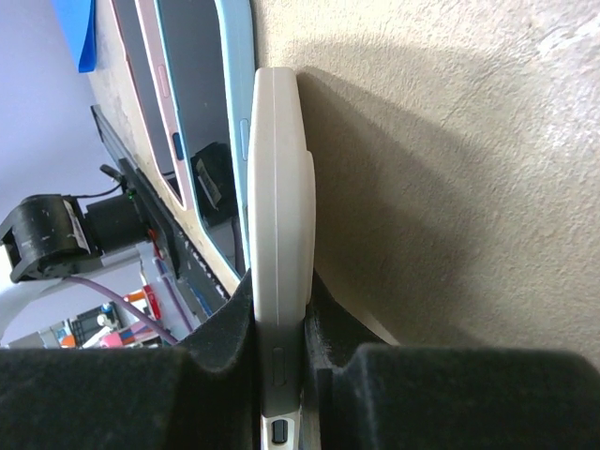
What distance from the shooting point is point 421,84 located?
0.089 m

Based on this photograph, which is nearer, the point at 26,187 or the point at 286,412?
the point at 286,412

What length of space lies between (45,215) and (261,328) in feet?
1.356

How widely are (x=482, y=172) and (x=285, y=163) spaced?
4.0 cm

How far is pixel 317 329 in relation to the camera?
0.087 metres

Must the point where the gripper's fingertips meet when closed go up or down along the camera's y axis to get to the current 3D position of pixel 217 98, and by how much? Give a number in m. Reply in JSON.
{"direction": "up", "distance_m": 0.067}

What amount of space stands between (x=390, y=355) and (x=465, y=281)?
72mm

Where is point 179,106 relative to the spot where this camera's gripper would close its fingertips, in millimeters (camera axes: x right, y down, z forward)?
(-56, -78, 58)

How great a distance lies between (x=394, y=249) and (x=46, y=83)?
670 mm

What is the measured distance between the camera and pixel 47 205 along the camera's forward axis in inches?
16.50

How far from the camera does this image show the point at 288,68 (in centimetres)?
11.5

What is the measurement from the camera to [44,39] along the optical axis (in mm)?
571

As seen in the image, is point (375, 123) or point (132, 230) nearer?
point (375, 123)

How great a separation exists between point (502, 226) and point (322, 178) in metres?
0.065

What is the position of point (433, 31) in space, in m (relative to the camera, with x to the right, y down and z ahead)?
(0.027, -0.039, 0.082)

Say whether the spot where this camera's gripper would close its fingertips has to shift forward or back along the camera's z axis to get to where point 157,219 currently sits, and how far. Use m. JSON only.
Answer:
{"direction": "forward", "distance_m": 0.279}

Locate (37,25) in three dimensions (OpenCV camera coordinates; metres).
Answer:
(-0.368, -0.279, 0.557)

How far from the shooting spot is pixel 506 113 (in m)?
0.075

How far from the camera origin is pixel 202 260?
0.355m

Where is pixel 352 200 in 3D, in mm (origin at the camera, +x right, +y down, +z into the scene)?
(16, -8, 127)

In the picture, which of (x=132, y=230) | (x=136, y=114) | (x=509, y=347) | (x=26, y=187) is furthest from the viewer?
(x=26, y=187)

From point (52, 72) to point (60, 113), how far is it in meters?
0.064

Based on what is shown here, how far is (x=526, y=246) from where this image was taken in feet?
0.266

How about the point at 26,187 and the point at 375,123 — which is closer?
the point at 375,123

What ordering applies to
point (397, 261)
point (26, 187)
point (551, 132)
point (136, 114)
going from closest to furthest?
1. point (551, 132)
2. point (397, 261)
3. point (136, 114)
4. point (26, 187)

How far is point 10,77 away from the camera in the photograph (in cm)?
57.1

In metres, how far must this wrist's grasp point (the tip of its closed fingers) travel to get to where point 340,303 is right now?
0.026
